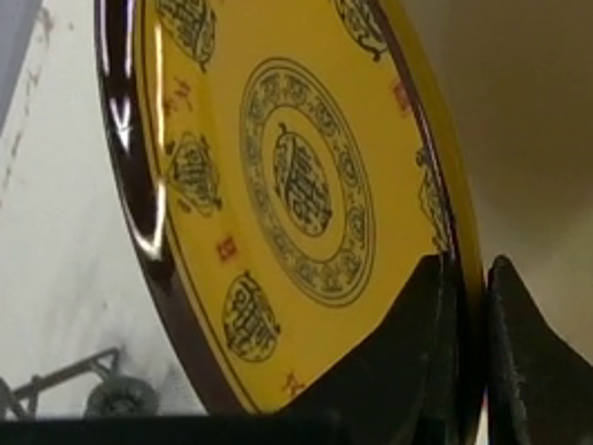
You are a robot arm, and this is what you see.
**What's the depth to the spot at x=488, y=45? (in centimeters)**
The spot at x=488, y=45 sits about 21.8 cm away.

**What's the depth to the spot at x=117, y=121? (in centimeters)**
The spot at x=117, y=121 sits about 23.4 cm away.

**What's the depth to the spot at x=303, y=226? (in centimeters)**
The spot at x=303, y=226 sits about 19.6 cm away.

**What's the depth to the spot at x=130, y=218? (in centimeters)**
The spot at x=130, y=218 sits about 24.2 cm away.

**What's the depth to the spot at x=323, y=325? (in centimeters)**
The spot at x=323, y=325 sits about 19.8 cm away.

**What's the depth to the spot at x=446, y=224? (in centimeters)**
The spot at x=446, y=224 sits about 13.6 cm away.

